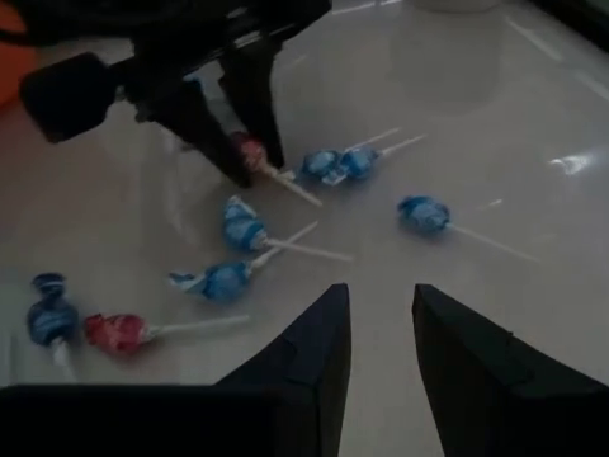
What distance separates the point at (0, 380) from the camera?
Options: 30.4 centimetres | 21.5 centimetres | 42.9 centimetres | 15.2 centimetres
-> 21.5 centimetres
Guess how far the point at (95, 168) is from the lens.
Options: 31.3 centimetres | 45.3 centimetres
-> 31.3 centimetres
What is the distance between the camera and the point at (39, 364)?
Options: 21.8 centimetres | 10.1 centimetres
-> 21.8 centimetres
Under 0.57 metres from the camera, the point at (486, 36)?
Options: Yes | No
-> Yes
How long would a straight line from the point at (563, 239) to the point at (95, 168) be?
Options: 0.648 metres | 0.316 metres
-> 0.316 metres
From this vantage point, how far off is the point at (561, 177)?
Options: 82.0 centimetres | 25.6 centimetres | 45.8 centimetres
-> 25.6 centimetres
